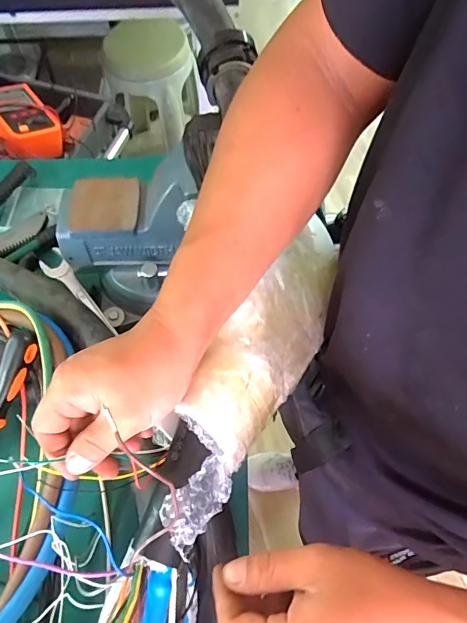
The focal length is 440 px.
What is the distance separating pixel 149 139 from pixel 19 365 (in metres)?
1.838

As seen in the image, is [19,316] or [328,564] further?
[19,316]

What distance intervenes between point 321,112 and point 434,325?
0.490 ft

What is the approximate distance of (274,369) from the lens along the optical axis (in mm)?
328

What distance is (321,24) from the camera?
0.952 ft

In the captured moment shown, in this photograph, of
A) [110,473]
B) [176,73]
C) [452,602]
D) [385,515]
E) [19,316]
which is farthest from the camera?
[176,73]

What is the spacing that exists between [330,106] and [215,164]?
79mm

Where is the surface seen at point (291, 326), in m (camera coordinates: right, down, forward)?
(0.048, 0.015, 0.374)

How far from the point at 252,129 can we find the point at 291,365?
17.9 centimetres

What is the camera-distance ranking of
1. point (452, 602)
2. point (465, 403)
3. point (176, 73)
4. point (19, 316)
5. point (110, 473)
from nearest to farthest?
point (452, 602)
point (465, 403)
point (110, 473)
point (19, 316)
point (176, 73)

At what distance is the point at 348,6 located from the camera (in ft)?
0.907

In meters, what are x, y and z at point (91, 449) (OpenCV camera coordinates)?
(-0.092, 0.089, 0.265)

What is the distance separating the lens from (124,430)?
26.0 centimetres

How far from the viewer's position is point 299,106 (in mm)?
293

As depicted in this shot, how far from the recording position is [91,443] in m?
0.263

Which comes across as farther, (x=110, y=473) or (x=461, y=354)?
(x=110, y=473)

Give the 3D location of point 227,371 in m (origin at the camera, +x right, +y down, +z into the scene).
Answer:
(-0.005, 0.045, 0.311)

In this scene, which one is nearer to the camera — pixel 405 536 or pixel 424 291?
pixel 424 291

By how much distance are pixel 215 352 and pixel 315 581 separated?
0.162 metres

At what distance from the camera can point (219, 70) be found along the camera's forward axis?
0.470m

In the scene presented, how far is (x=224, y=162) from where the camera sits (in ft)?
0.988

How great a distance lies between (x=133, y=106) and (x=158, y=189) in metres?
1.353

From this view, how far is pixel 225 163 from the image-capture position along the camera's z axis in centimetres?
30.1
